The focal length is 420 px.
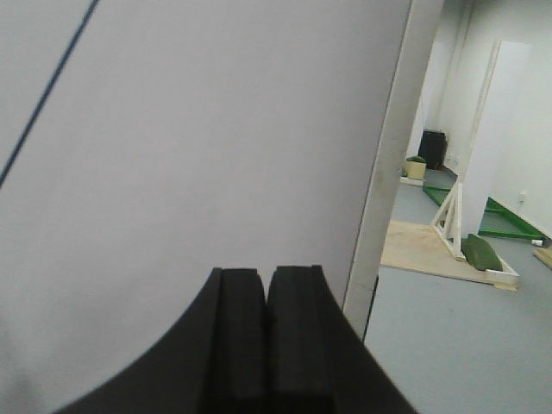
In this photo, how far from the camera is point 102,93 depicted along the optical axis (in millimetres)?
516

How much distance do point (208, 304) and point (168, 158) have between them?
41.0 cm

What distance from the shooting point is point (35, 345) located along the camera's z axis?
0.590m

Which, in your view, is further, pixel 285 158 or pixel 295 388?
pixel 285 158

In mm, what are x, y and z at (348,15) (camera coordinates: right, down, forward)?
(84, -176, 436)

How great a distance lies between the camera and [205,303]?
0.093 meters

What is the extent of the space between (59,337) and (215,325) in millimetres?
581

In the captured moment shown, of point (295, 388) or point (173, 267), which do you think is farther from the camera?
point (173, 267)

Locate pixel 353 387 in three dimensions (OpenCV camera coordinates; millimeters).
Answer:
(14, 32, 69)

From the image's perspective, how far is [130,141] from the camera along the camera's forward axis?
0.496m

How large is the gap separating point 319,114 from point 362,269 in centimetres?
19.3

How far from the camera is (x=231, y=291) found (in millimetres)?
99

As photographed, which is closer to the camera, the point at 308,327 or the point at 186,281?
the point at 308,327

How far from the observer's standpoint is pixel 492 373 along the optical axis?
2.269 meters

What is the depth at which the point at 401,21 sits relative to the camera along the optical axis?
0.433m

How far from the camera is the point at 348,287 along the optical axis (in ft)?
1.702

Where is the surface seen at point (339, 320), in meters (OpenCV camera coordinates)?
(0.016, 0.028, 0.091)

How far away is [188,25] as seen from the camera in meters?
0.449

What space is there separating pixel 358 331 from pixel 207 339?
508 mm

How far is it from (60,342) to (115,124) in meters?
0.307

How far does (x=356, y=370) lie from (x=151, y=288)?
487mm
